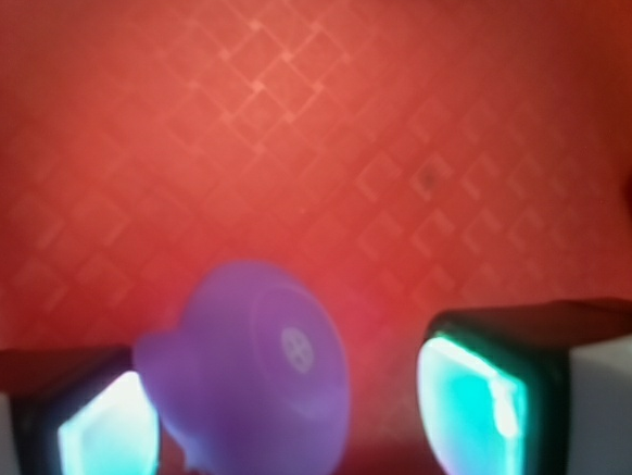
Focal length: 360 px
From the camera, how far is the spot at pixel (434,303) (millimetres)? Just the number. 75
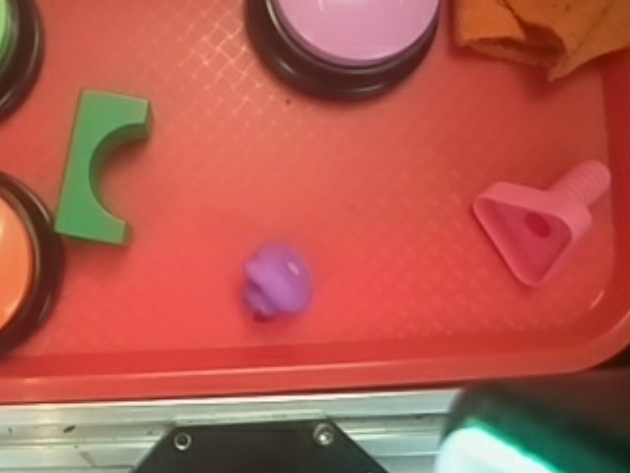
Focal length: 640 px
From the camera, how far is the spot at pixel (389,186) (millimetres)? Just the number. 302
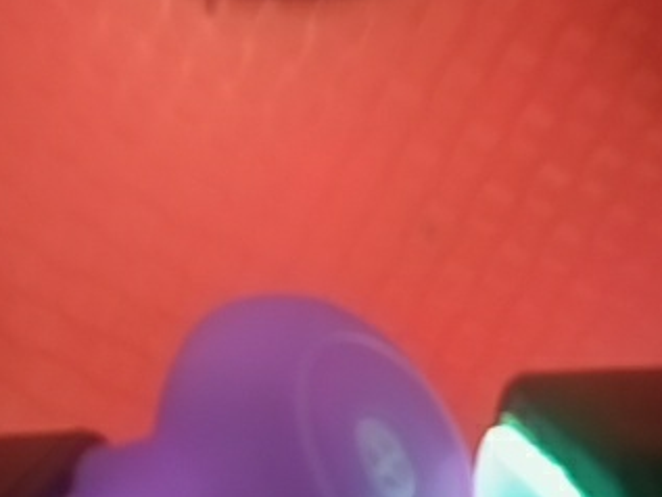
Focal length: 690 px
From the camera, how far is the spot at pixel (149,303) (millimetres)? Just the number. 124
